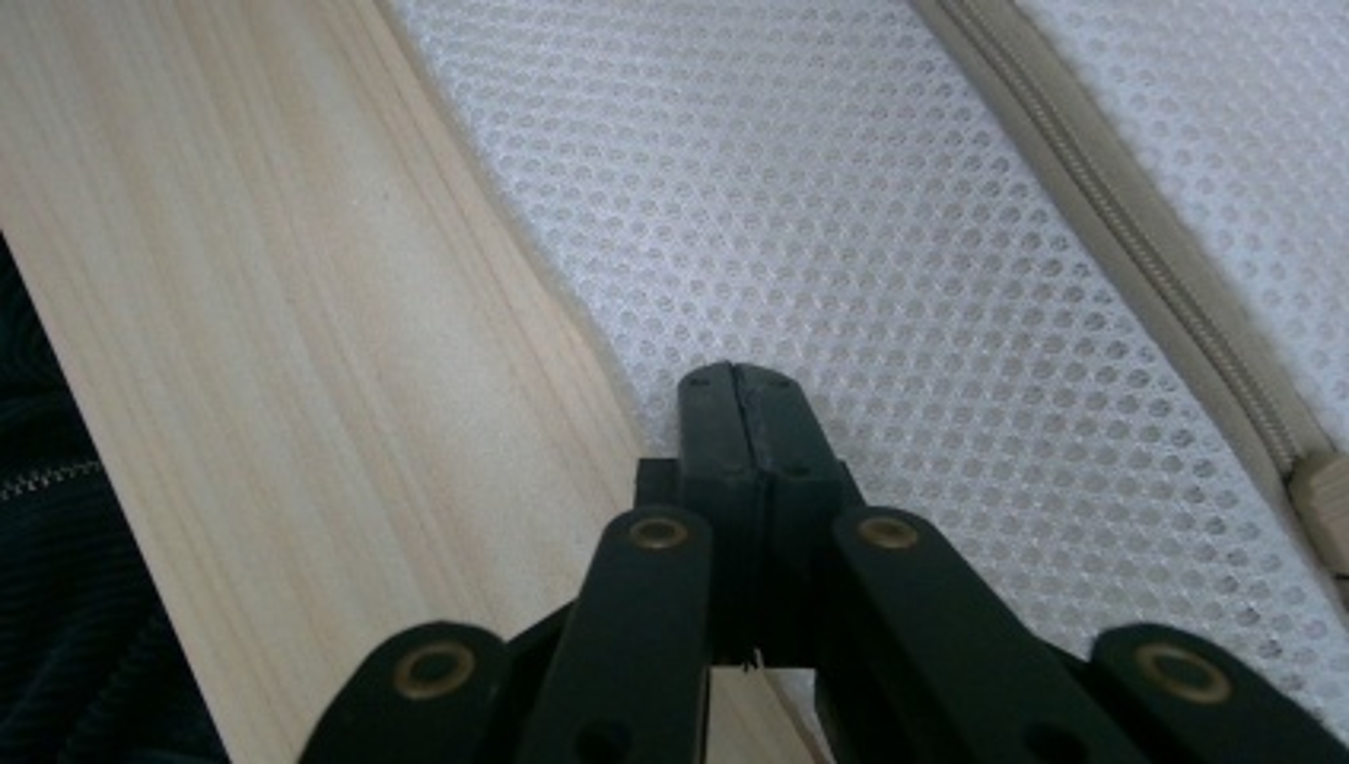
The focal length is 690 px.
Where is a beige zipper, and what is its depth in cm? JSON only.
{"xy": [1118, 240], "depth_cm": 10.6}
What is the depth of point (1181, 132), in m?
0.107
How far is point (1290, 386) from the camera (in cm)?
10.2
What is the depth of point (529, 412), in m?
0.116
